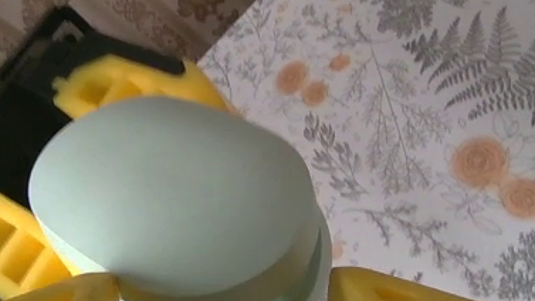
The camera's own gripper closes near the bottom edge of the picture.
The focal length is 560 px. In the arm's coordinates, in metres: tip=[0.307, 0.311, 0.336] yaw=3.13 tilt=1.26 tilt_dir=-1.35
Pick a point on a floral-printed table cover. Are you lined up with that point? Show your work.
Floral-printed table cover: pixel (457, 56)
Going straight down, the gripper lands at: (224, 294)
Gap right in the image ≈ 0.024 m
Gap up in the image ≈ 0.295 m
Image right, in the arm's axes = (cos(yaw), sin(yaw)) = (cos(3.13), sin(3.13)) = (-1.000, 0.012)
Image up, in the arm's axes = (-sin(yaw), cos(yaw)) = (-0.012, -1.000)
Move = gap right × image right + gap up × image up = 0.024 × (-1.000, 0.012) + 0.295 × (-0.012, -1.000) = (-0.028, -0.295) m
New position = tip + move = (0.307, 0.311) + (-0.028, -0.295) = (0.279, 0.016) m
Length of the move = √((-0.028)² + (-0.295)²) = 0.296 m
Lined up (within 0.02 m)? 0.296 ≥ 0.02, so no
